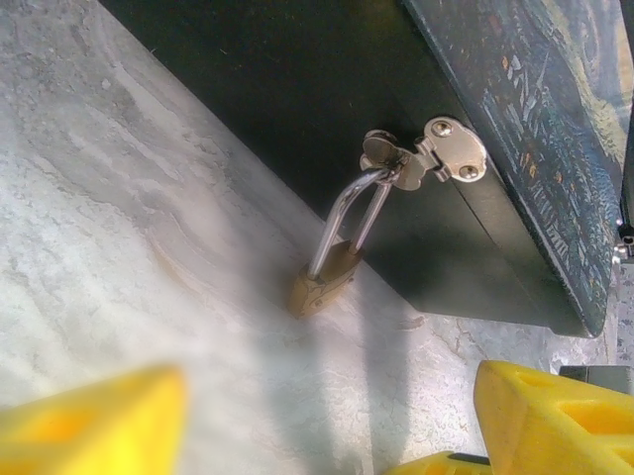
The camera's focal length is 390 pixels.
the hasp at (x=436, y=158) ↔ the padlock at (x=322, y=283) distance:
5.9 cm
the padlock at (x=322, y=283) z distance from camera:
13.8 cm
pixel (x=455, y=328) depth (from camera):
24.5 cm
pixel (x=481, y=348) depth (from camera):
26.7 cm
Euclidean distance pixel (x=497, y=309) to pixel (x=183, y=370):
13.0 cm
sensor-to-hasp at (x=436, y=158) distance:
10.4 cm
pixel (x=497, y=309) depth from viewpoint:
16.9 cm
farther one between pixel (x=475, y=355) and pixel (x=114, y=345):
pixel (x=475, y=355)
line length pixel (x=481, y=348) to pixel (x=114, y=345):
23.4 cm
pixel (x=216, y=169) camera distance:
14.0 cm
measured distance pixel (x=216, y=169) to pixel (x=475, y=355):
21.4 cm
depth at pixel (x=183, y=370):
12.9 cm
